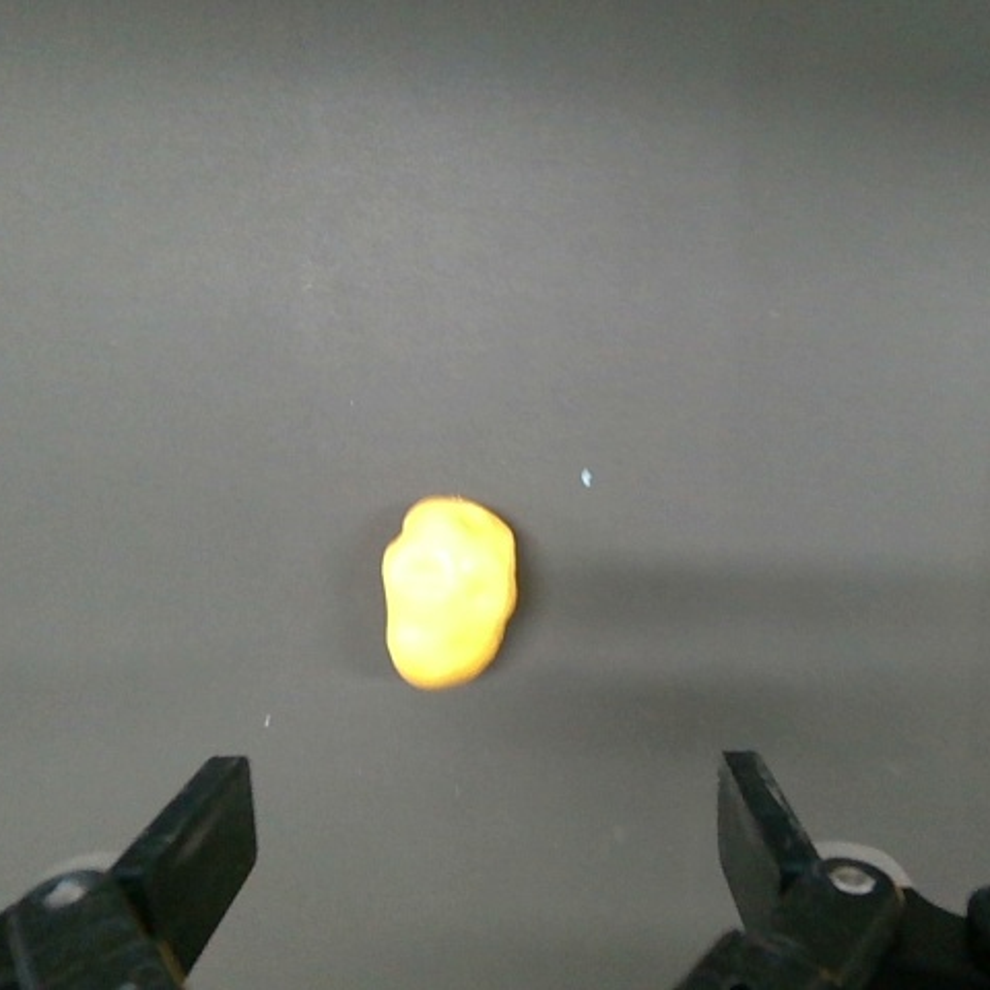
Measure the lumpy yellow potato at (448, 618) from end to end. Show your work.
True size: about 9.2 cm
Opposite edges: (448, 498), (448, 685)
Size in the image = 685 - 498 = 187 px
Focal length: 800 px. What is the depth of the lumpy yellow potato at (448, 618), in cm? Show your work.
Distance = focal length * true size / size in the image = 800 * 9.2 / 187 = 39.4 cm
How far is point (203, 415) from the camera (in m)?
0.415
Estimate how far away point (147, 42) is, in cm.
39.0
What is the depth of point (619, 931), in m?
0.455
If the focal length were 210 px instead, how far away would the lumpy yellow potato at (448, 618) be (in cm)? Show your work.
Distance = focal length * true size / size in the image = 210 * 9.2 / 187 = 10.3 cm
